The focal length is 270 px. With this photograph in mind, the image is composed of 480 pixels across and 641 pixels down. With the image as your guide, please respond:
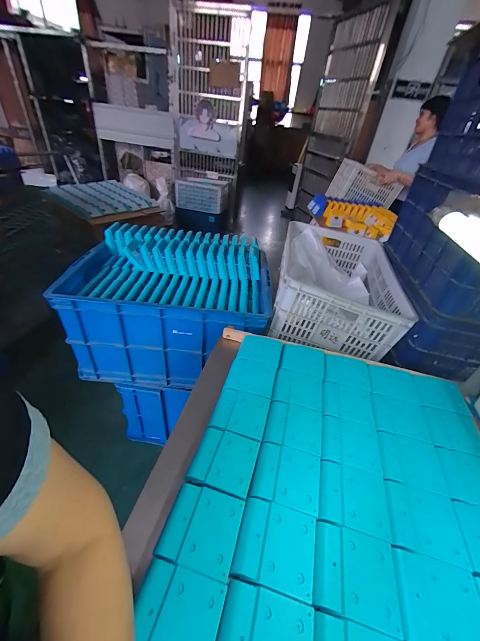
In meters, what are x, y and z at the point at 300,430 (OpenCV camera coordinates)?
(0.124, 0.228, 0.554)

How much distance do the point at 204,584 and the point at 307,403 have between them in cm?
36.1

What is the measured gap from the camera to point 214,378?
2.159ft

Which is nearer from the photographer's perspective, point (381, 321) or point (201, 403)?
point (201, 403)

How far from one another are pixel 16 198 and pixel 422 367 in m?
1.864

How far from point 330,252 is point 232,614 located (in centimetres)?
126.3

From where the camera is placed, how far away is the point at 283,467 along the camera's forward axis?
491mm

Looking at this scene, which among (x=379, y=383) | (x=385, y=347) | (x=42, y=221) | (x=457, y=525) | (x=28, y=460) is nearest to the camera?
(x=28, y=460)

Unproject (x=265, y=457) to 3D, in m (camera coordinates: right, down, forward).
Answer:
(0.047, 0.259, 0.503)

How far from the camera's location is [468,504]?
46.9 centimetres

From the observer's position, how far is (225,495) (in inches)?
17.48

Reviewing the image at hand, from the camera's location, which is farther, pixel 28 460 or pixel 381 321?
pixel 381 321

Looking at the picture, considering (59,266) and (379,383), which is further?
(59,266)

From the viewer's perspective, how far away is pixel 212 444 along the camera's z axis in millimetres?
514

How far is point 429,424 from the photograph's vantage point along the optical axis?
59.9 centimetres

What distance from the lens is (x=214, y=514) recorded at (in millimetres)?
421

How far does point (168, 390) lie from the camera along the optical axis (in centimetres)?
107.0

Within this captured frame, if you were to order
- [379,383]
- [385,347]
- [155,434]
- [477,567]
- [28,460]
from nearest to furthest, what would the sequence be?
[28,460], [477,567], [379,383], [385,347], [155,434]

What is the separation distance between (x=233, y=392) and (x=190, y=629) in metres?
0.360

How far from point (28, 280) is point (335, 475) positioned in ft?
4.968

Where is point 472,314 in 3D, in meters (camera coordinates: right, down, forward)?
(0.620, -0.016, 0.711)

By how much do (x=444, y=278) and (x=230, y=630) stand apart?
86.1cm

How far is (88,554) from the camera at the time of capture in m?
0.247
